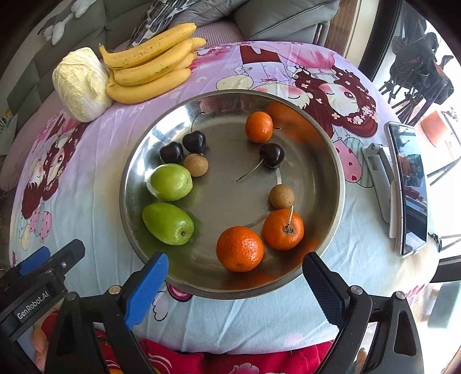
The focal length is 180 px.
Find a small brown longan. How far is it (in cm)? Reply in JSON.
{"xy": [282, 195], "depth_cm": 16.0}
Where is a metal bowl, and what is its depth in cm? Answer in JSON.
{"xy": [218, 203], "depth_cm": 18.3}
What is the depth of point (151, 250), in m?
0.151
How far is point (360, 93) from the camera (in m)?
0.218
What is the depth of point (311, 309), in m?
0.135
